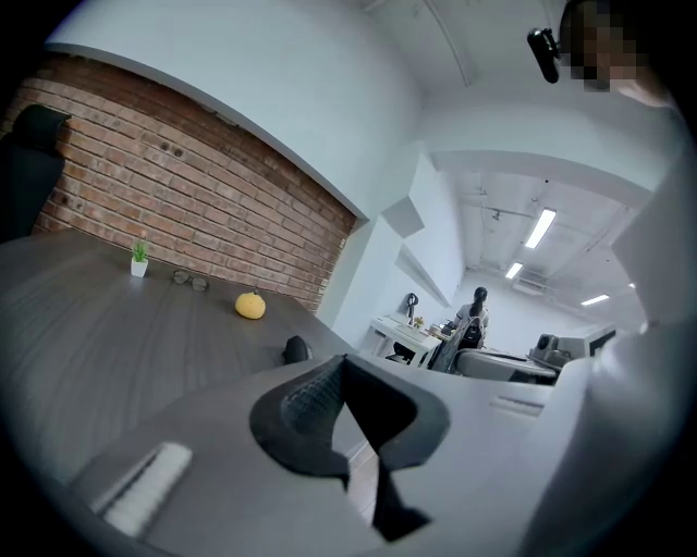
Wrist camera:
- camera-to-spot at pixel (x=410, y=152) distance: 38.8 in
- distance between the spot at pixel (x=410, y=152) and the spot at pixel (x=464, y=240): 149.6 in
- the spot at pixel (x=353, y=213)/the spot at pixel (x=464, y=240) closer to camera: the spot at pixel (x=353, y=213)
